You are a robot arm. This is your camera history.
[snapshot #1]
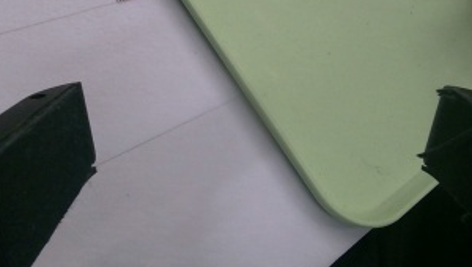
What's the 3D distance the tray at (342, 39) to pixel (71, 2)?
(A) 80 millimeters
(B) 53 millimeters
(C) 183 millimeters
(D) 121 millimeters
C
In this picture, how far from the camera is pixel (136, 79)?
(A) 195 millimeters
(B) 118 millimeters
A
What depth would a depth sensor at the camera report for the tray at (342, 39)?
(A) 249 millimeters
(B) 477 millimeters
A
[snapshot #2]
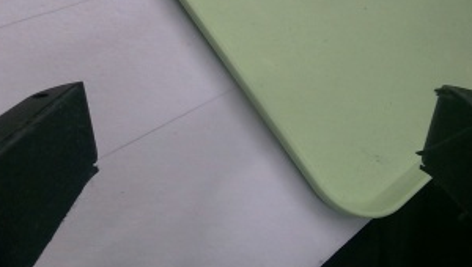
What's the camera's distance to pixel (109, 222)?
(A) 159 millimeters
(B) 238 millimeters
A
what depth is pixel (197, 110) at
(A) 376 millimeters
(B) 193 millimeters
B
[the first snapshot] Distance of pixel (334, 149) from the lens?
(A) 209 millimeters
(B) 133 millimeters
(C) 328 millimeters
A
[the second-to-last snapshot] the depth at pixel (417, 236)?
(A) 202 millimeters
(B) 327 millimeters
A
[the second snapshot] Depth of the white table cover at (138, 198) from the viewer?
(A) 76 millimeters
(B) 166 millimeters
B
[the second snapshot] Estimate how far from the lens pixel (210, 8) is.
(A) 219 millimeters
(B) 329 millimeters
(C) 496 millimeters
A
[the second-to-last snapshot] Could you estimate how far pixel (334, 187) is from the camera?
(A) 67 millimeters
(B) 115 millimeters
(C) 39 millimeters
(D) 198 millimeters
D
